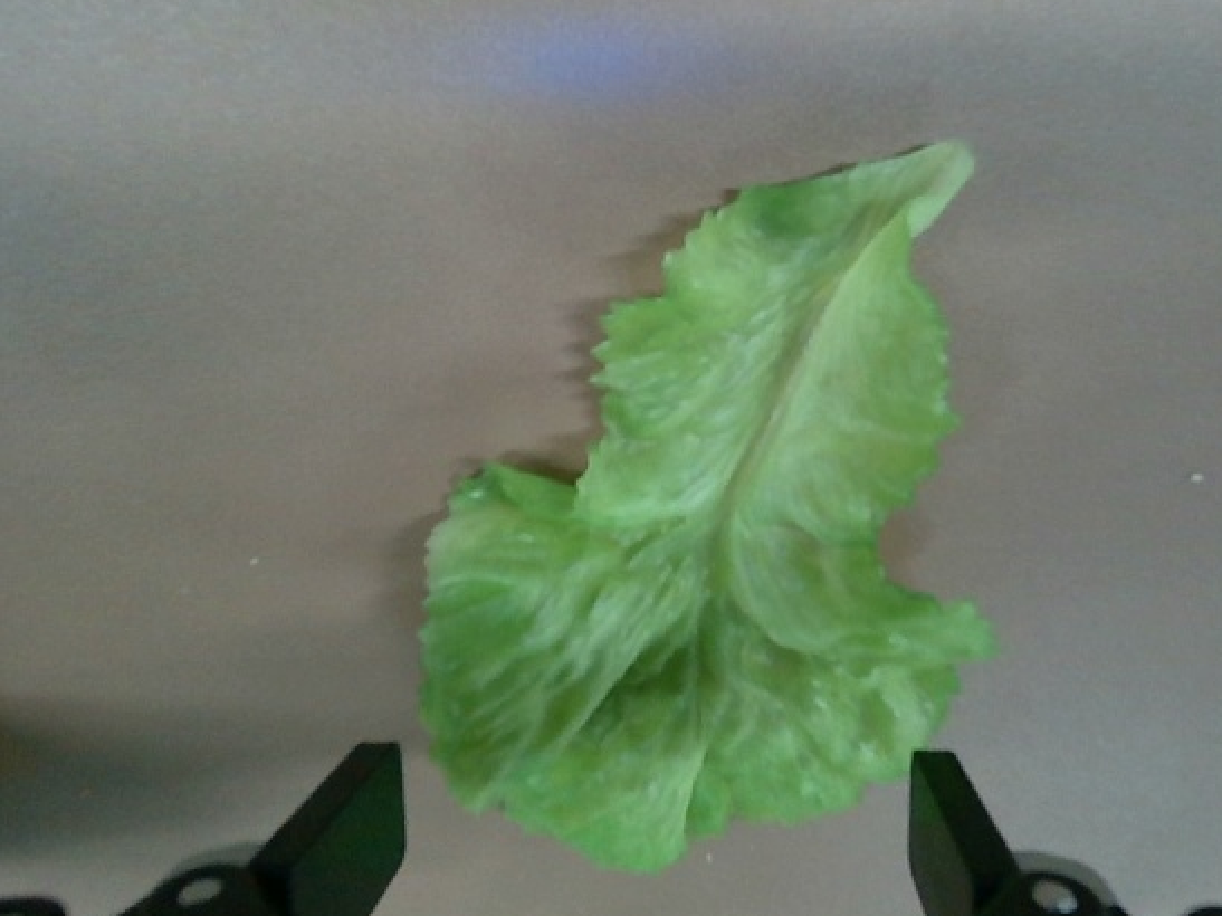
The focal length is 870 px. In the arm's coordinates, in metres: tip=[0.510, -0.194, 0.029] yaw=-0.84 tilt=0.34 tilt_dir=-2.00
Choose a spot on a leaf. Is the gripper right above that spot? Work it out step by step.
Leaf: at (673, 644)
Where the gripper would land: (653, 686)
Offset right in the picture ≈ 0.005 m
Offset up in the picture ≈ 0.010 m
Picture right, in the arm's axes = (cos(yaw), sin(yaw)) = (cos(-0.84), sin(-0.84)) = (0.667, -0.745)
Picture up, in the arm's axes = (-sin(yaw), cos(yaw)) = (0.745, 0.667)
Move = offset right × picture right + offset up × picture up = 0.005 × (0.667, -0.745) + 0.010 × (0.745, 0.667) = (0.011, 0.003) m
Target = tip + move = (0.510, -0.194) + (0.011, 0.003) = (0.521, -0.191) m
Distance to move = √(0.011² + 0.003²) = 0.011 m
Lined up (within 0.02 m)? 0.011 < 0.02, so yes
